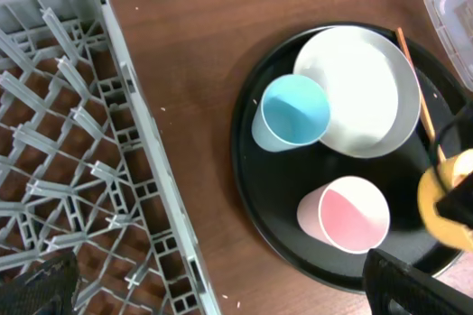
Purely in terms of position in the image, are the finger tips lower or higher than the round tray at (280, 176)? Lower.
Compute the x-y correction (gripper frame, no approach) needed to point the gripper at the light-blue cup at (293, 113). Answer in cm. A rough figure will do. Right: 9 centimeters; down: 3 centimeters.
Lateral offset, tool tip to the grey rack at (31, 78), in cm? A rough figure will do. Left: 23 centimeters.
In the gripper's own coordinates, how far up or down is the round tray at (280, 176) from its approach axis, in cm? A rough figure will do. Down: 11 centimeters.
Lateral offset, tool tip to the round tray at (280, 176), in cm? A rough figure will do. Right: 7 centimeters.
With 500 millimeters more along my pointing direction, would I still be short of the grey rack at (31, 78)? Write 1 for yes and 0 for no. 0
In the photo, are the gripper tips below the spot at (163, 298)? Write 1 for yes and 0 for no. 0.
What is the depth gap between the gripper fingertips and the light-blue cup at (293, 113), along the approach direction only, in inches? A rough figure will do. 11 inches.
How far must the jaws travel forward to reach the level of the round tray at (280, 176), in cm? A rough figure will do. 26 centimeters.
